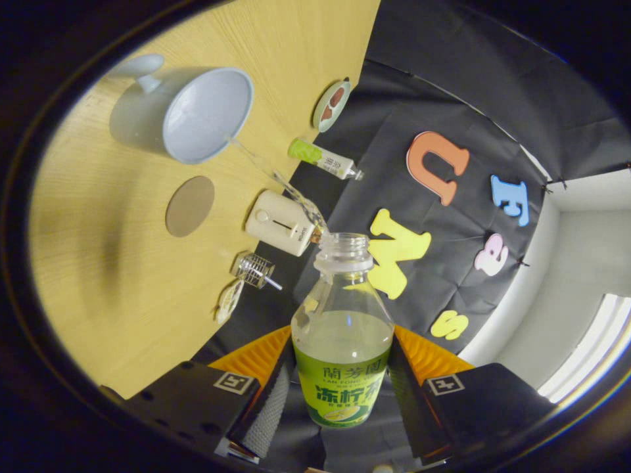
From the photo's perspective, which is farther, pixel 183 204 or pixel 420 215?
pixel 420 215

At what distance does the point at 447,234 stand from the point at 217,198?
34.68 inches

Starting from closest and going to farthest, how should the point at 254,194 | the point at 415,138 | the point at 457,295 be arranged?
the point at 254,194 → the point at 415,138 → the point at 457,295

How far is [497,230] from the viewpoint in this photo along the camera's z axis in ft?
2.583

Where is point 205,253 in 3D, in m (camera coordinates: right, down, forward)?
(-0.242, 0.040, 0.416)

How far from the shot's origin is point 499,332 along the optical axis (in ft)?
3.044

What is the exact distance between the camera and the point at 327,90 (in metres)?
0.462

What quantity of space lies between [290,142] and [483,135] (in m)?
0.939

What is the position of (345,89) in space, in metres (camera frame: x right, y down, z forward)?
(0.071, -0.543, 0.509)

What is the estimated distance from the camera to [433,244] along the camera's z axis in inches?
31.88

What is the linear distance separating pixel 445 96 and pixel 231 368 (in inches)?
47.20

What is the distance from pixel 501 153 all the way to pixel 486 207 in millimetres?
379

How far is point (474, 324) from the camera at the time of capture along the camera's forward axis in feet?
2.932

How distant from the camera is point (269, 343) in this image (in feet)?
0.355

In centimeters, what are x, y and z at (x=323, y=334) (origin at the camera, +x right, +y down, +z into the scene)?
(0.3, 5.7, 9.8)

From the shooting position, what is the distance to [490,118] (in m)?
0.630

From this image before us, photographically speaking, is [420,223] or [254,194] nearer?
[254,194]

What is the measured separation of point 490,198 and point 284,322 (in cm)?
119.1

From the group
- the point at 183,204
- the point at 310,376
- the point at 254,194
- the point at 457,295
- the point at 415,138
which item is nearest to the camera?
the point at 310,376

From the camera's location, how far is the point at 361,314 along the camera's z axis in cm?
10.1

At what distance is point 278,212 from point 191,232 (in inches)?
8.61

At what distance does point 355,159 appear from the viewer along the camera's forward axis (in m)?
0.737
